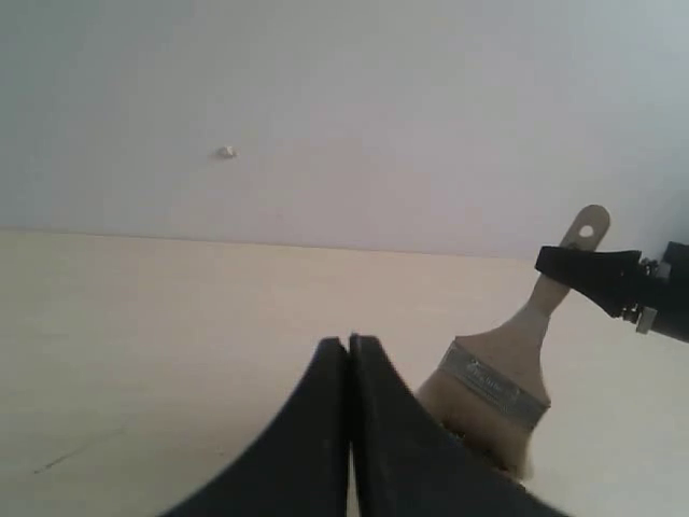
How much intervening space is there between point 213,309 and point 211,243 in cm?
17.5

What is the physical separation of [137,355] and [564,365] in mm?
467

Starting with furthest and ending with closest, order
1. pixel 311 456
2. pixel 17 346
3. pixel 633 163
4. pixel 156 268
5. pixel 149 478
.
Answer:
pixel 633 163
pixel 156 268
pixel 17 346
pixel 149 478
pixel 311 456

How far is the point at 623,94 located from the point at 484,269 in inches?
14.21

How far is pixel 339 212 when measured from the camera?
786 millimetres

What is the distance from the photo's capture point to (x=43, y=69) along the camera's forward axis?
1.907ft

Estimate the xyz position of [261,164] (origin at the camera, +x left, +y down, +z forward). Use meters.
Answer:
(0.109, -0.094, 0.708)

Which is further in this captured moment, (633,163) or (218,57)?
(633,163)

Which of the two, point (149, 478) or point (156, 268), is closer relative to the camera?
point (149, 478)

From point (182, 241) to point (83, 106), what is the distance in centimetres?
20.3

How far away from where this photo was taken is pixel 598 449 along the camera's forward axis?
0.48m

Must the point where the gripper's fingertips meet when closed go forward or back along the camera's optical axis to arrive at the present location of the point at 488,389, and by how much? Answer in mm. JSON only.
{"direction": "forward", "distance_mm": 231}

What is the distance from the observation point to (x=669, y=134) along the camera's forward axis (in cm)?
93.3

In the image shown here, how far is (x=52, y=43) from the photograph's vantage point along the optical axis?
1.881ft

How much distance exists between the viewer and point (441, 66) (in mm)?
742

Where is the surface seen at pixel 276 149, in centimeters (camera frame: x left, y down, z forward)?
(8.9, -11.4, 70.6)

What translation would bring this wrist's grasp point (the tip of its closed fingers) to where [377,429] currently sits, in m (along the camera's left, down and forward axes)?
(-0.004, -0.003, -0.040)

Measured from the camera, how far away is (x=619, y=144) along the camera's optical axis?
0.91 metres

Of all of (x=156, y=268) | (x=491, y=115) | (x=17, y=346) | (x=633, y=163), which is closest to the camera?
(x=17, y=346)

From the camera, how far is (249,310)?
0.58m

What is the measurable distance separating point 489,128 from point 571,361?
362 mm

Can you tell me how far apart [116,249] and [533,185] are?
649 millimetres

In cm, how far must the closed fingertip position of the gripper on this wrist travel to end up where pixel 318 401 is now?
3.2

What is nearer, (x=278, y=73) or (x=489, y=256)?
(x=278, y=73)

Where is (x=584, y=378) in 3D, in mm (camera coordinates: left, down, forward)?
(-273, 163, 604)

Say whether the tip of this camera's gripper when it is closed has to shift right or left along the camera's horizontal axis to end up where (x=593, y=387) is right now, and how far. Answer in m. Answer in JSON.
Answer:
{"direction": "right", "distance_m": 0.276}

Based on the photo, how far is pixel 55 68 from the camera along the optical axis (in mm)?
584
